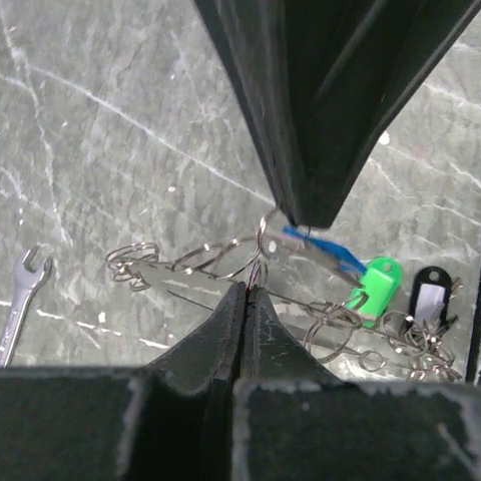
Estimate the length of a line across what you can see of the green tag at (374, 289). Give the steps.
Physical span: about 4.0 cm
Edge pixels: (360, 314), (392, 259)
Apparent span = sqrt((392 - 360)^2 + (314 - 259)^2) = 64 px
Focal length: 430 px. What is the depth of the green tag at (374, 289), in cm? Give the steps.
Depth = focal length * physical span / apparent span = 430 * 4.0 / 64 = 26.9 cm
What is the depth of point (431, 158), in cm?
28.5
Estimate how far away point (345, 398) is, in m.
0.033
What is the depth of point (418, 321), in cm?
26.6
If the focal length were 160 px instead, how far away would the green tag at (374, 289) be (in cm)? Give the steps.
Depth = focal length * physical span / apparent span = 160 * 4.0 / 64 = 10.0 cm
